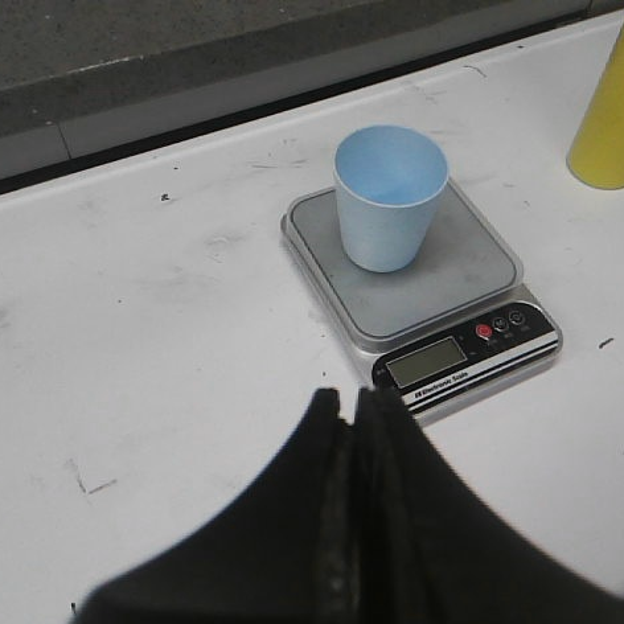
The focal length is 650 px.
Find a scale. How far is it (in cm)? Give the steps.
Pixel: (448, 329)
Opposite edges: (338, 330), (500, 239)
Apparent size = sqrt((500 - 338)^2 + (330 - 239)^2) = 186 px
True size: about 14.3 cm
Distance = focal length * true size / apparent size = 650 * 14.3 / 186 = 50.0 cm
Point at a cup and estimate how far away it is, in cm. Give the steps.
Pixel: (390, 175)
Opposite edges: (391, 126), (391, 270)
Apparent size = 270 - 126 = 144 px
True size: about 9.8 cm
Distance = focal length * true size / apparent size = 650 * 9.8 / 144 = 44.2 cm
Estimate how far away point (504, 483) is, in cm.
41.5
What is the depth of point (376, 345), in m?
0.435
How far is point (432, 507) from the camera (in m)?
0.080
